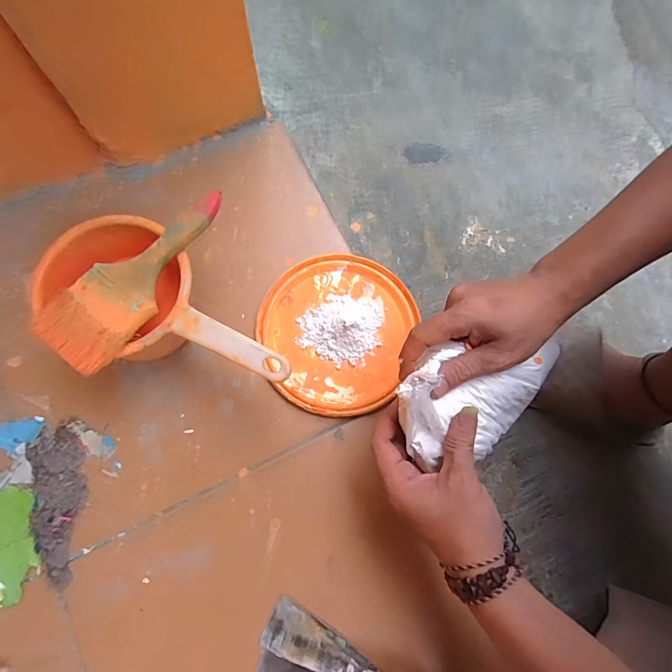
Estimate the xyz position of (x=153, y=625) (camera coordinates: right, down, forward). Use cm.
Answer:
(-16.7, 26.6, 37.9)

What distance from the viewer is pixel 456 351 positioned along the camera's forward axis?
12.83 inches

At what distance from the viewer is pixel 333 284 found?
46.8 centimetres

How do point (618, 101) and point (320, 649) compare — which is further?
point (618, 101)

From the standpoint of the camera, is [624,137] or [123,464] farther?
[624,137]

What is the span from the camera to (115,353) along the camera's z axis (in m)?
0.34

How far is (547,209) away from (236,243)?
0.44 m

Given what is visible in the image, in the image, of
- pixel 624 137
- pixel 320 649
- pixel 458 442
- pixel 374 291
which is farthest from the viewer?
pixel 624 137

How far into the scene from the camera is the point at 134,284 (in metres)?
0.35

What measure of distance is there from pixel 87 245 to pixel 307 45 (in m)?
0.44

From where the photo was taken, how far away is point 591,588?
405mm

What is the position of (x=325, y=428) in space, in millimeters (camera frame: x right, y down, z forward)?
(-11, 96, 427)

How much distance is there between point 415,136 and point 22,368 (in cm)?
56.0

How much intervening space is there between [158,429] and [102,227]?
0.20m

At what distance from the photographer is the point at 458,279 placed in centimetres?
50.8

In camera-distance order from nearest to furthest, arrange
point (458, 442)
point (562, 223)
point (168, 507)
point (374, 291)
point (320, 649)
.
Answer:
point (458, 442)
point (320, 649)
point (168, 507)
point (374, 291)
point (562, 223)

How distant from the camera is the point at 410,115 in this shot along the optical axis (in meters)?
0.59

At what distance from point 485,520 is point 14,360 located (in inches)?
18.85

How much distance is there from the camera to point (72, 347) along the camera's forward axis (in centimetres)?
33.2

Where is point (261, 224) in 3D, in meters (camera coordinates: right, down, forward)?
(-0.088, -0.131, 0.485)

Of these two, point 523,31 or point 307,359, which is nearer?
point 307,359

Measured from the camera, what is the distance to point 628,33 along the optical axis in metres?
0.86

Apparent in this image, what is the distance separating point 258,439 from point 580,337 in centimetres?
35.8
